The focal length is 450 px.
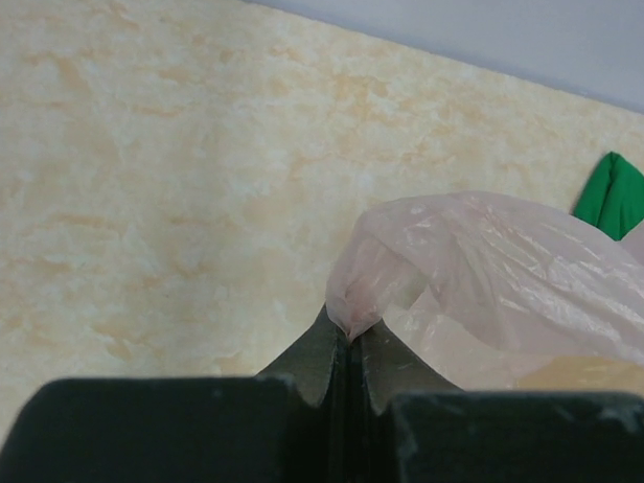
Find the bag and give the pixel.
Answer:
(528, 271)

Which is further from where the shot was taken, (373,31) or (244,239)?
(373,31)

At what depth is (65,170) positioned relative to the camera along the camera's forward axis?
1.621 feet

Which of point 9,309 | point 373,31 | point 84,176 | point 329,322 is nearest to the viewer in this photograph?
point 329,322

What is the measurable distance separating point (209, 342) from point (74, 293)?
14.2cm

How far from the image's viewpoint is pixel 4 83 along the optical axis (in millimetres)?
502

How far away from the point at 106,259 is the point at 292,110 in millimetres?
277

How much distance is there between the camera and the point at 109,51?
53.7cm

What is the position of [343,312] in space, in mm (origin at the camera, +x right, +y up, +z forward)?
(6, -19, 122)

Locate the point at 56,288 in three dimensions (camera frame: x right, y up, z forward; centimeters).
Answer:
(-26.3, -4.6, 46.5)

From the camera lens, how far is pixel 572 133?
26.46 inches

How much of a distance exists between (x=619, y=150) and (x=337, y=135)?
47.0 centimetres

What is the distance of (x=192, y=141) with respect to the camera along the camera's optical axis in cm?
53.3

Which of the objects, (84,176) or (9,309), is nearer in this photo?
(9,309)

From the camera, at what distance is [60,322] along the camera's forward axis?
0.459 metres

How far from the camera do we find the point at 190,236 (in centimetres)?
50.7

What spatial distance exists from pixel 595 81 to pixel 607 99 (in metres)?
0.061

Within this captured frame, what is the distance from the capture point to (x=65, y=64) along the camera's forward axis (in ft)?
1.713
